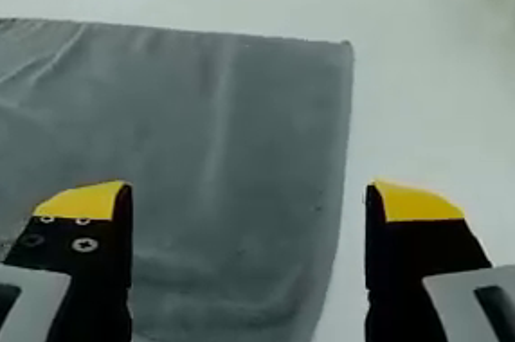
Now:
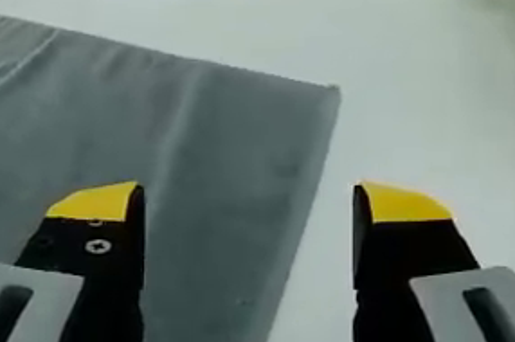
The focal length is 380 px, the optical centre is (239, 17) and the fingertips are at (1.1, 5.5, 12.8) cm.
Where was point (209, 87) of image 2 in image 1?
[242, 55]
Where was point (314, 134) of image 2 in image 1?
[338, 82]
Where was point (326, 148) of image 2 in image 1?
[350, 91]
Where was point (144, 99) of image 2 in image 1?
[188, 70]
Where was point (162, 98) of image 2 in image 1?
[203, 68]
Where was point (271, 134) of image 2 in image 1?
[303, 86]
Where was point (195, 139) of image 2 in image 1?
[239, 99]
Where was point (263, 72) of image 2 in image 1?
[284, 37]
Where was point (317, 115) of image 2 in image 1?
[337, 67]
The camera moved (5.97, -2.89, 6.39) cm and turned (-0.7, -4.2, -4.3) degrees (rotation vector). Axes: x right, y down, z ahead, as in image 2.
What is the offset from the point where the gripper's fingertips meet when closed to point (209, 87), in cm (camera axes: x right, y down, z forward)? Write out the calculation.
Match in image 1: (242, 55)
Lens distortion: small
Without the rotation = (242, 55) rotated by (0.7, 4.2, 4.3) degrees = (267, 52)
Parallax in x = 267 − 209 = 58 px
Pixels from centre = 267 − 239 = 28 px
Depth = (focal length × move right − pixels from centre × move ahead) / parallax = (380 × 5.97 − 28 × 6.39) / 58 = (2268.6 − 178.92) / 58 = 2089.68 / 58 = 36.0 cm
Right of the camera = (x − centre x) × depth / focal length = (209 − 239) × 36.0 / 380 = -2.8 cm
Down from the camera = (y − centre y) × depth / focal length = (87 − 17) × 36.0 / 380 = 6.6 cm
Offset = (right, down, depth) − fingertips = (-2.8, 6.6, 36.0) − (1.1, 5.5, 12.8) = (-3.9, 1.1, 23.2) cm
Would closing now pinch that exact spot? no
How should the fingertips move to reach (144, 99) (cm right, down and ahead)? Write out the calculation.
Match in image 1: (188, 70)
Lens distortion: small
Without the rotation = (188, 70) rotated by (0.7, 4.2, 4.3) degrees = (213, 62)
Parallax in x = 213 − 144 = 69 px
Pixels from centre = 213 − 239 = -26 px
Depth = (focal length × move right − pixels from centre × move ahead) / parallax = (380 × 5.97 − (-26) × 6.39) / 69 = (2268.6 − (-166.14)) / 69 = 2434.74 / 69 = 35.3 cm
Right of the camera ≈ -9.2 cm
Down from the camera ≈ 8.0 cm
Offset = (right, down, depth) − fingertips = (-9.2, 8.0, 35.3) − (1.1, 5.5, 12.8) = (-10.3, 2.5, 22.5) cm
Would closing now pinch that exact spot? no
